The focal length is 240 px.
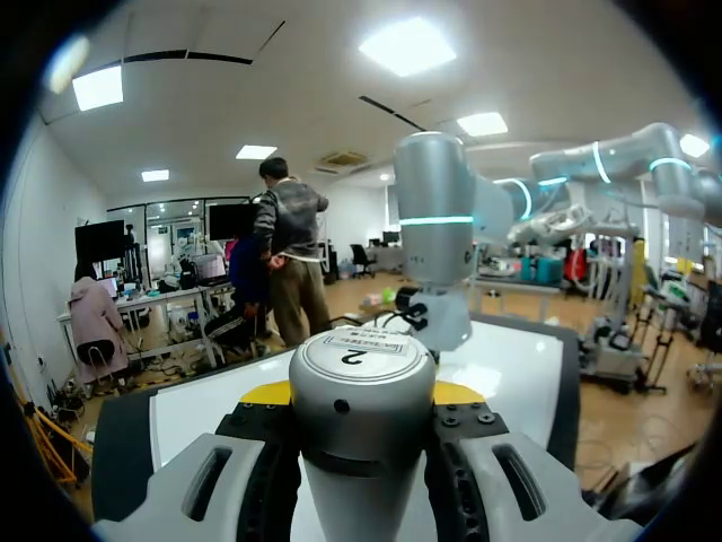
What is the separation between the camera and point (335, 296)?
4233 millimetres

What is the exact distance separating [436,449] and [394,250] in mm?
5903

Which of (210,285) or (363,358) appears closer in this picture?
(363,358)

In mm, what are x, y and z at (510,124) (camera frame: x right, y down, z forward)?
(1989, -2149, 2346)

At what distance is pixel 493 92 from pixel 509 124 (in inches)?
36.12

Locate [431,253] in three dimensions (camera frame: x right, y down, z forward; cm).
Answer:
(7.6, -3.1, 27.3)

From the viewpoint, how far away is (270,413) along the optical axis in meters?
0.071

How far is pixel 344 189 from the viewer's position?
18.713 feet

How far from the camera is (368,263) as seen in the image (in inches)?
231.36

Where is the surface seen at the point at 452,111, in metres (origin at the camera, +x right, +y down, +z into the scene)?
(1.068, -2.093, 2.287)

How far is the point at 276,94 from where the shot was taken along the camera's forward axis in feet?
5.927

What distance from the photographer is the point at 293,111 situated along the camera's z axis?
2234 mm

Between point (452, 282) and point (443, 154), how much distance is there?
157 mm

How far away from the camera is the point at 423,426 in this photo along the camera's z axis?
0.237 ft

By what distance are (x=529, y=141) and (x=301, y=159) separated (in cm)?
405.5

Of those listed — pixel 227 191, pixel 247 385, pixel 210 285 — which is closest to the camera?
pixel 247 385

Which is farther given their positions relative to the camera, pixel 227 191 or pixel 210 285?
pixel 227 191

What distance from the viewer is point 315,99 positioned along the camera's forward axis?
2.057 m

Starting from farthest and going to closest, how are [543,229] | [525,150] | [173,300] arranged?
1. [525,150]
2. [173,300]
3. [543,229]

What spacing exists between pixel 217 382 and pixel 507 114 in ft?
11.725

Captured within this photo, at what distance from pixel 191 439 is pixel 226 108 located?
299.9 centimetres

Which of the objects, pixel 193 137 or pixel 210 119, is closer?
pixel 210 119

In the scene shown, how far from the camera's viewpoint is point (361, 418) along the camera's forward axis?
0.209 feet
